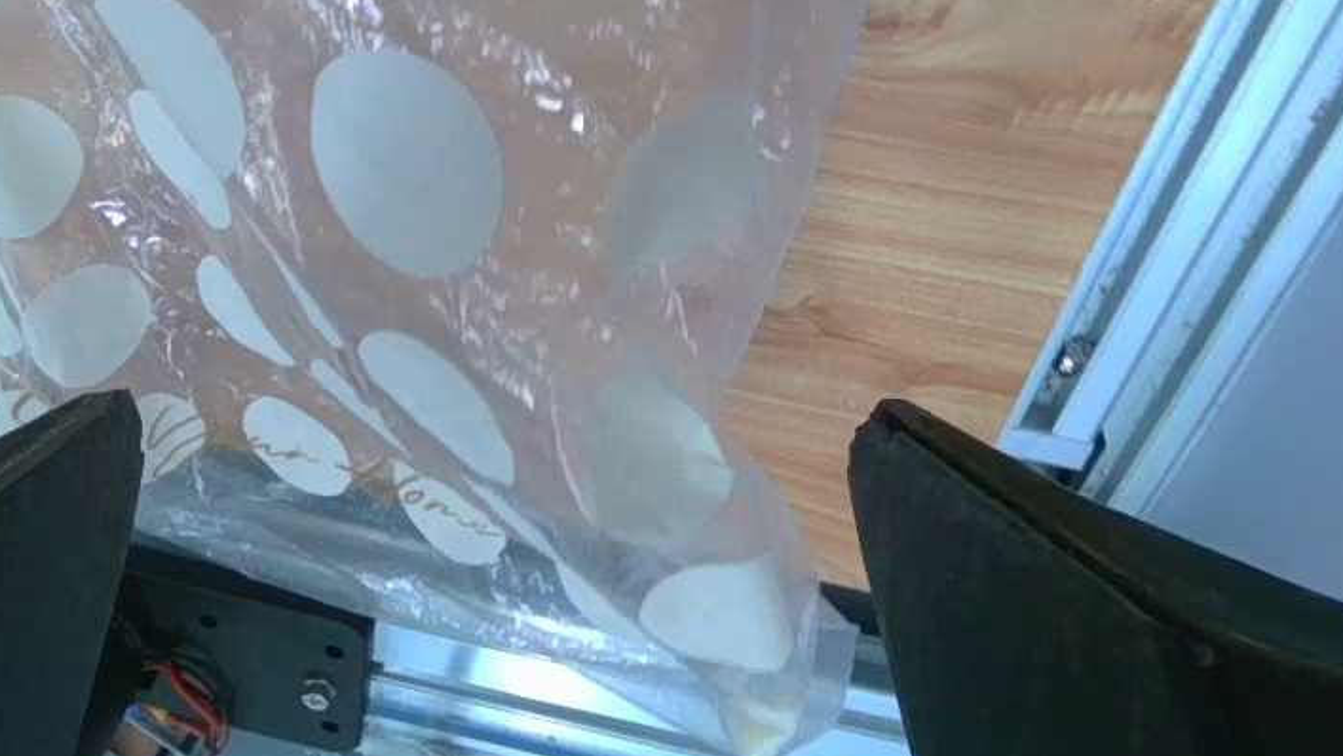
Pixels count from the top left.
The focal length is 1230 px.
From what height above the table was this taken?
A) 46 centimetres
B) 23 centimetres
B) 23 centimetres
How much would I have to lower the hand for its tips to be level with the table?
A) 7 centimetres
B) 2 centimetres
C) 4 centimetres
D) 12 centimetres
D) 12 centimetres
